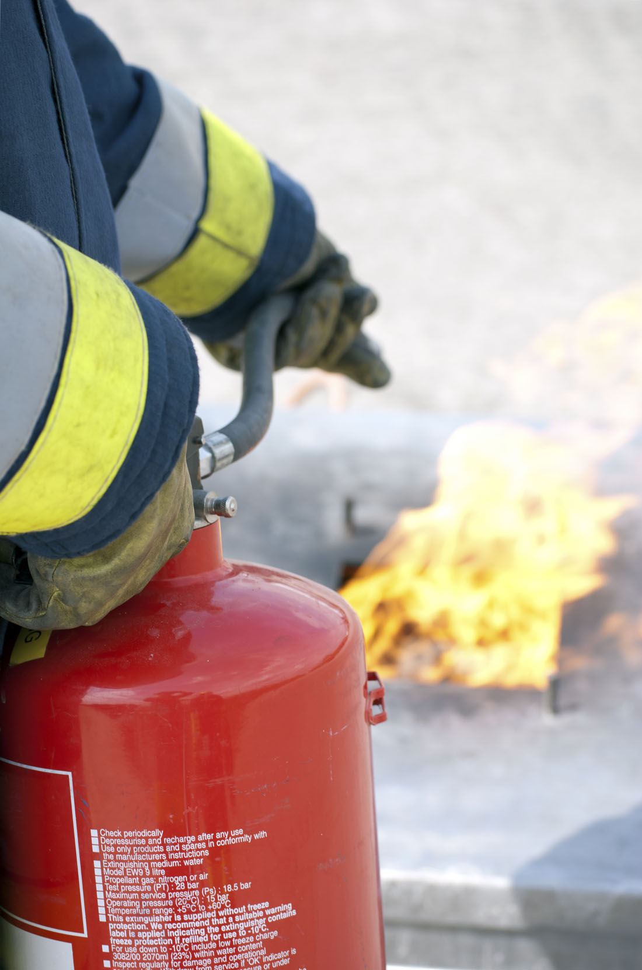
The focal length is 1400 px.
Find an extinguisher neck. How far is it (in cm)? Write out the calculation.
Position in the image: (195, 556)
Endpoints: (153, 582), (219, 536)
Span in pixels = √((219 - 153)² + (582 - 536)²) = 80 px
Actual span ≈ 3.9 cm
Distance from the camera = focal length × actual span / span in pixels = 1400 × 3.9 / 80 = 68.2 cm
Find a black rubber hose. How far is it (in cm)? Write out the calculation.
Position in the image: (257, 374)
Endpoints: (236, 460), (275, 295)
Span in pixels = √((275 - 236)² + (460 - 295)²) = 170 px
Actual span ≈ 9.4 cm
Distance from the camera = focal length × actual span / span in pixels = 1400 × 9.4 / 170 = 77.4 cm
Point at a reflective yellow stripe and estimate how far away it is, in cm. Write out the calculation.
Position in the image: (220, 228)
Endpoints: (191, 315), (250, 144)
Span in pixels = √((250 - 191)² + (315 - 144)²) = 181 px
Actual span ≈ 10.7 cm
Distance from the camera = focal length × actual span / span in pixels = 1400 × 10.7 / 181 = 82.8 cm
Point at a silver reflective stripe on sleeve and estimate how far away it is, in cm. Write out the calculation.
Position in the image: (164, 190)
Endpoints: (137, 282), (188, 99)
Span in pixels = √((188 - 137)² + (282 - 99)²) = 190 px
Actual span ≈ 10.9 cm
Distance from the camera = focal length × actual span / span in pixels = 1400 × 10.9 / 190 = 80.3 cm
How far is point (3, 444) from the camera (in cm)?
52.9
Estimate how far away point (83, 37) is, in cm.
76.2
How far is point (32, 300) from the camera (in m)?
0.53
